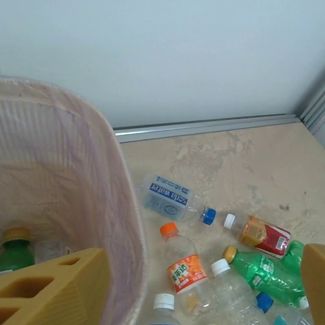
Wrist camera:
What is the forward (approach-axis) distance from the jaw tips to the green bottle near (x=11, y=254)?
It's 19.2 cm.
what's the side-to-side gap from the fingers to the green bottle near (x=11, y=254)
Roughly 25.9 cm left for the green bottle near (x=11, y=254).
